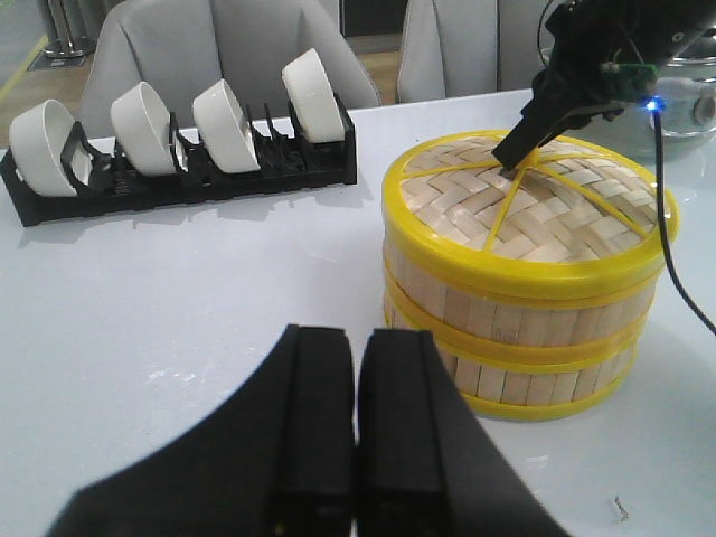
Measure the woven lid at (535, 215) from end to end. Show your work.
Real size: about 19.2 cm
Endpoints: (384, 202), (656, 227)
Size in pixels = sqrt((656 - 384)^2 + (227 - 202)^2) = 273 px
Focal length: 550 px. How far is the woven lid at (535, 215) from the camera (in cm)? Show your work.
Distance = focal length * real size / size in pixels = 550 * 19.2 / 273 = 38.7 cm
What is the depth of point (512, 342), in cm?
38.1
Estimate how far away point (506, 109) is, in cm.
89.0
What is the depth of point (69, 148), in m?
0.661
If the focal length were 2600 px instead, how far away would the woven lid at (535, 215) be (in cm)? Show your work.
Distance = focal length * real size / size in pixels = 2600 * 19.2 / 273 = 182.9 cm
